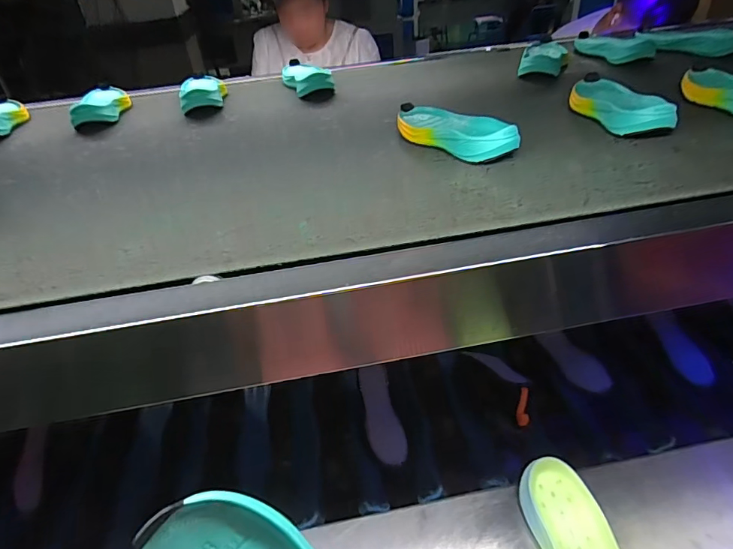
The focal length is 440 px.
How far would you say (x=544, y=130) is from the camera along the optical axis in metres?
0.63

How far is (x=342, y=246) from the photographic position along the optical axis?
0.41m

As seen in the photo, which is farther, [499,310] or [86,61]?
[86,61]

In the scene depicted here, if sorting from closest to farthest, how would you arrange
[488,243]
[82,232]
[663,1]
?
1. [488,243]
2. [82,232]
3. [663,1]

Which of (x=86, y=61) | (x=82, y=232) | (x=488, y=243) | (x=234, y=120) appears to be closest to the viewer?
(x=488, y=243)

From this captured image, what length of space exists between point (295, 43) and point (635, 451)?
1.48 meters

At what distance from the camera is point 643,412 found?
78.4 cm

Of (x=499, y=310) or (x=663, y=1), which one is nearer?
(x=499, y=310)

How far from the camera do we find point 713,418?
0.79 m

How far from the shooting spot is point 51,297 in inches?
15.23

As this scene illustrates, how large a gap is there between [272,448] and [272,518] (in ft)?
2.04

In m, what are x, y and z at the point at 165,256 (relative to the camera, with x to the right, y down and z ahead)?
(-0.194, -0.017, 0.424)

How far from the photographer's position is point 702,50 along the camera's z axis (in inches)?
34.46

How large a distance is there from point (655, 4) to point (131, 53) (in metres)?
1.99

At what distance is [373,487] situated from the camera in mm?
709

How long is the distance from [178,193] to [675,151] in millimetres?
598

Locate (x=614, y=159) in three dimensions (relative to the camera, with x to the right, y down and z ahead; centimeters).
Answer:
(29.5, -13.7, 52.2)

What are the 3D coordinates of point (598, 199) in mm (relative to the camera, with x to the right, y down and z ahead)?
(234, -76, 443)

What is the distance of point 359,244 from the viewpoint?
413mm

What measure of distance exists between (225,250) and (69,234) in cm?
19.8

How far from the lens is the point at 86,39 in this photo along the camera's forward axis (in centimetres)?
161.9

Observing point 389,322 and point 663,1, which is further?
point 663,1

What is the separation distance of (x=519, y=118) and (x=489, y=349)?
45.8 centimetres
